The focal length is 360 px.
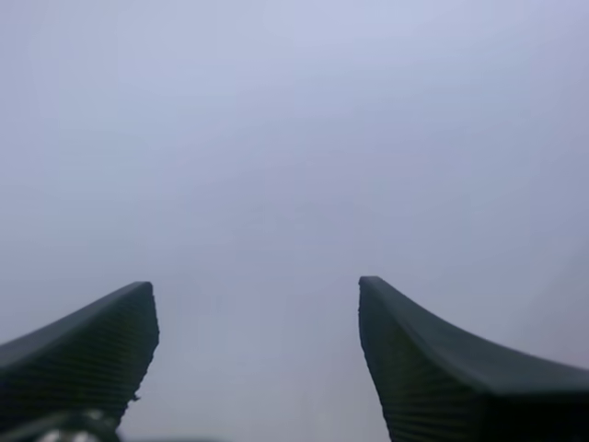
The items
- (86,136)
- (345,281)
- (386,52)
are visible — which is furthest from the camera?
(345,281)

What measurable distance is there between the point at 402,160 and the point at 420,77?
0.222 feet

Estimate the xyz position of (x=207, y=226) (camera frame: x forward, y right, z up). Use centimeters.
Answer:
(28.0, -7.3, -0.5)

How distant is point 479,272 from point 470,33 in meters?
0.214

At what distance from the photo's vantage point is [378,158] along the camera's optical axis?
11.64 inches

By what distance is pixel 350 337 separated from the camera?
1.083 feet

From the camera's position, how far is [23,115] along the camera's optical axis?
0.241 m

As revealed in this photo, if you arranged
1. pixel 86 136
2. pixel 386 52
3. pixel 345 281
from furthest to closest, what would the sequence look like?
pixel 345 281 → pixel 386 52 → pixel 86 136

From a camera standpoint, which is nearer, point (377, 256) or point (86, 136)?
point (86, 136)

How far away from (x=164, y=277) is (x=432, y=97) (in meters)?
0.262

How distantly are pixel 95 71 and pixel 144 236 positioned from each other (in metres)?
0.120

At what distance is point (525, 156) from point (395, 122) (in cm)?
13.7

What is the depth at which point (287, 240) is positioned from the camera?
294 mm

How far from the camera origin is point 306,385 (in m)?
0.332

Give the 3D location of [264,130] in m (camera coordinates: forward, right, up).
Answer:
(0.274, -0.028, 0.069)

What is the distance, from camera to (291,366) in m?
0.323

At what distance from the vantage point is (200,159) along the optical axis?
0.884ft

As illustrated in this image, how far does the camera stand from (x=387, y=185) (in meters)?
0.303

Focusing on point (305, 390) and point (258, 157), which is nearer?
point (258, 157)

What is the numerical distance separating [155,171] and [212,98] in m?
0.068

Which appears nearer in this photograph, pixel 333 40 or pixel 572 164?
pixel 333 40

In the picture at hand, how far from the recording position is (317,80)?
0.900ft

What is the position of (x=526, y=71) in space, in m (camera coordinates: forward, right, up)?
(0.309, 0.197, 0.130)
